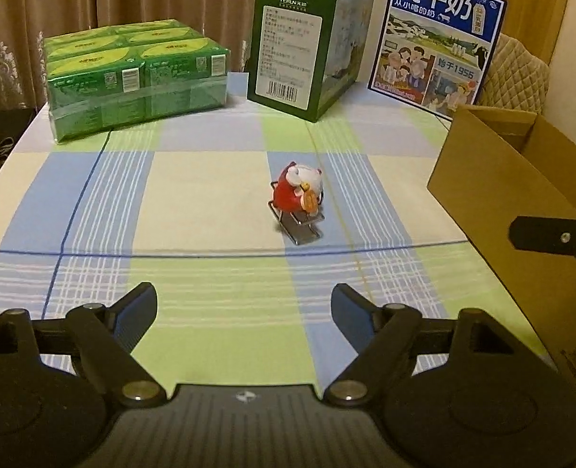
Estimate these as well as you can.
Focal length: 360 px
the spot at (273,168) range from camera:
44 cm
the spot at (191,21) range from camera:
121 cm
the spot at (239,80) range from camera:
62 cm
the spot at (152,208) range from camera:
36 cm
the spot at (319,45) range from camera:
46 cm
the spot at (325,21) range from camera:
43 cm
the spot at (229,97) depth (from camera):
56 cm
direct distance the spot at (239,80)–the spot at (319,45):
21 cm
